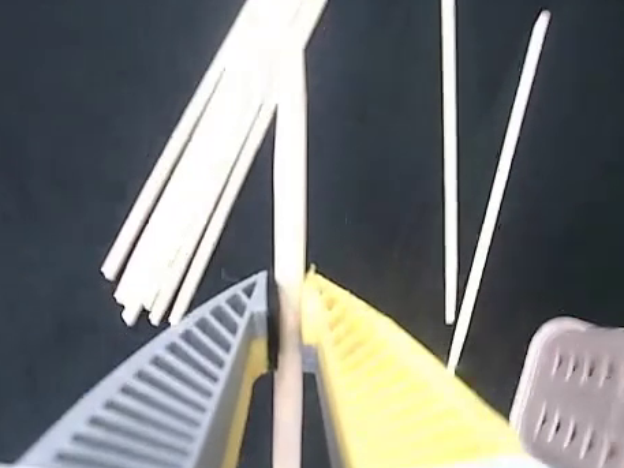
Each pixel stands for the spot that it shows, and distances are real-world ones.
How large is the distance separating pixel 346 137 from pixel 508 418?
6.45 inches

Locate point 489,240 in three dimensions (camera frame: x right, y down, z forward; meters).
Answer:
(0.092, 0.003, 0.324)

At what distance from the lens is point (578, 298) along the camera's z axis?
32.2 centimetres

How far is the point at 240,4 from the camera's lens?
0.333 m

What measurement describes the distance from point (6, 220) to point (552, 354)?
282 millimetres

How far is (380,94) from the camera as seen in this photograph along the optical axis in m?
0.330

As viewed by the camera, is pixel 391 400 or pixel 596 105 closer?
pixel 391 400

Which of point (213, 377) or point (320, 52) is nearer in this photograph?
point (213, 377)

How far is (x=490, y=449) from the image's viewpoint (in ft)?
0.288

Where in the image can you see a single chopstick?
[287, 149]

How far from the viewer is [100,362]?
31.4 centimetres

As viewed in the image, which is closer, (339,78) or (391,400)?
(391,400)

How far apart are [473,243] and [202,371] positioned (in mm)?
242

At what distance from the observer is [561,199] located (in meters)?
0.327

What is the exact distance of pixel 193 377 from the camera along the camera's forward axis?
0.332 ft

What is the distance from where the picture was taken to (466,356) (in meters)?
0.318

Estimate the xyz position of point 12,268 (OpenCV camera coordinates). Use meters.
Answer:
(-0.152, 0.017, 0.318)

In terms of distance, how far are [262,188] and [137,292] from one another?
8.3 cm
